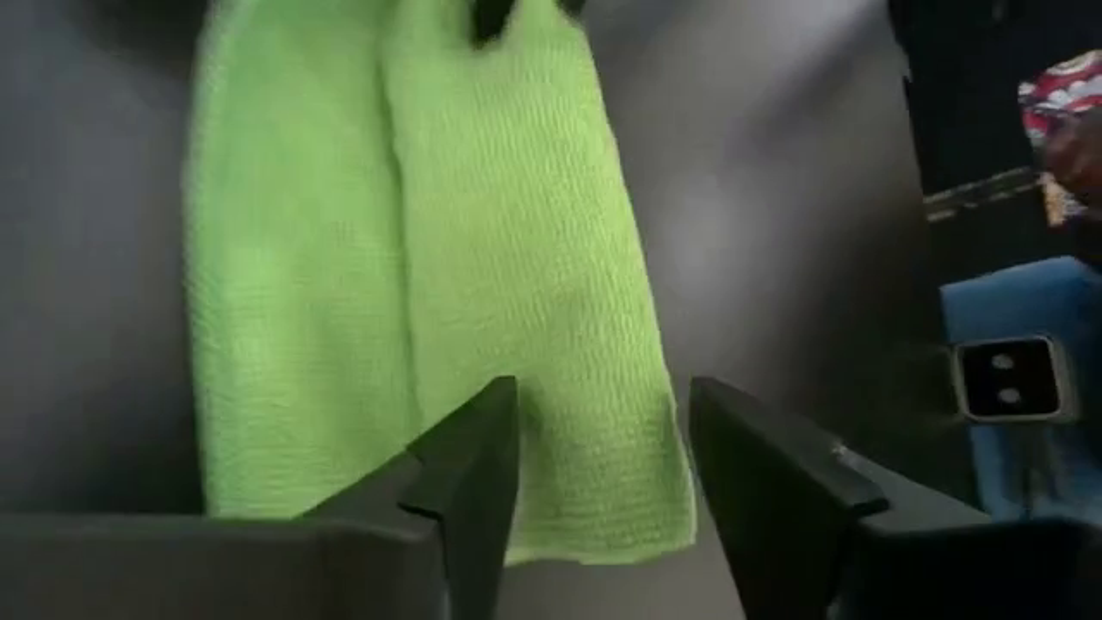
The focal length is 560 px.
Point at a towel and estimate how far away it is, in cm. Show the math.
Location: (415, 255)
Edge pixels: (190, 281), (646, 281)
Span in pixels = 646 - 190 = 456 px
Actual span ≈ 9.3 cm
Depth = focal length * actual span / span in pixels = 560 * 9.3 / 456 = 11.4 cm
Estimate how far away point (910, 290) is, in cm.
31.4
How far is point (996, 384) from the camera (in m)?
0.298
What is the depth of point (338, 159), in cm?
13.0
